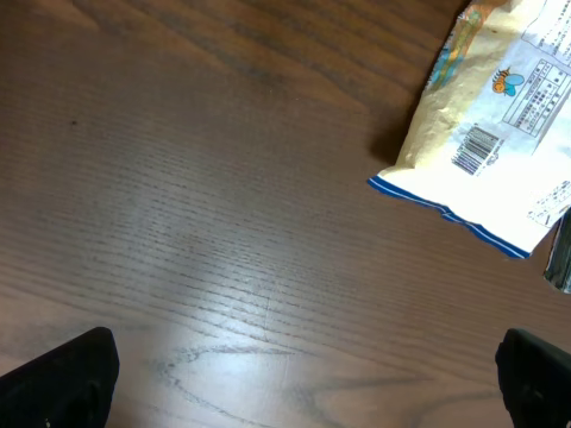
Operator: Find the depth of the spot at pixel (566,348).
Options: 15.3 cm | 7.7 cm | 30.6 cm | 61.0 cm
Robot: 30.6 cm
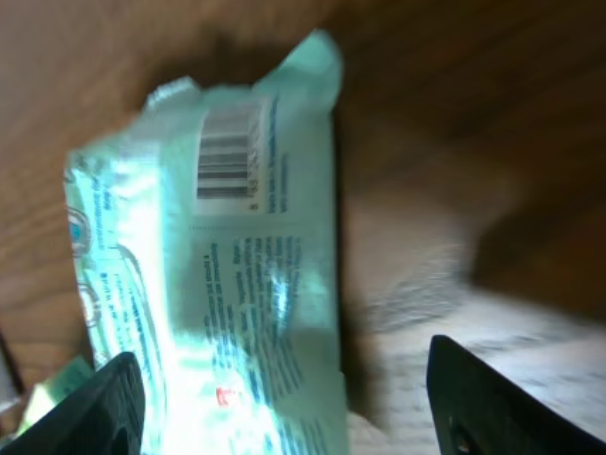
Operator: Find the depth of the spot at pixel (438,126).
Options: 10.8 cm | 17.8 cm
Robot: 10.8 cm
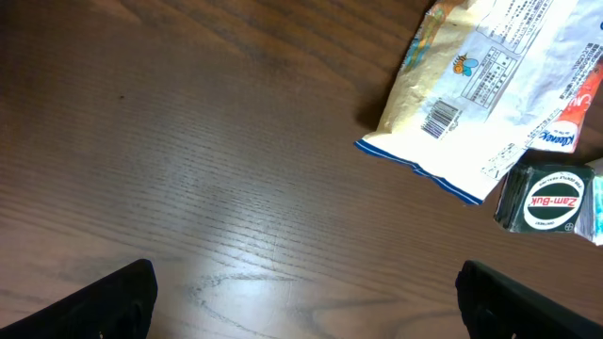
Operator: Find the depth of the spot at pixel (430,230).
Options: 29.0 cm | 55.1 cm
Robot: 29.0 cm
